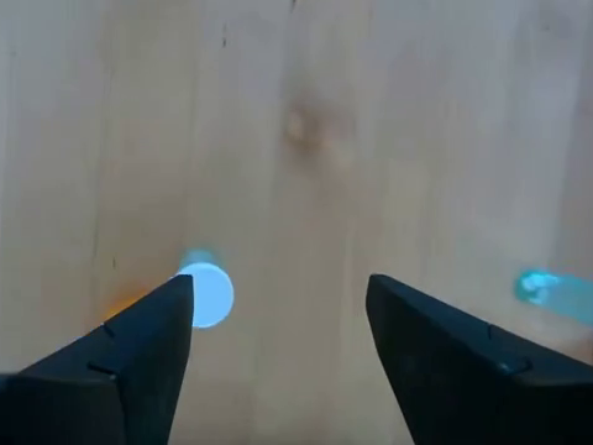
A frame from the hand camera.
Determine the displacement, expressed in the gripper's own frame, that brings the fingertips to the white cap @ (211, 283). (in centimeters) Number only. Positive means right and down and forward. (-2, 2, 5)
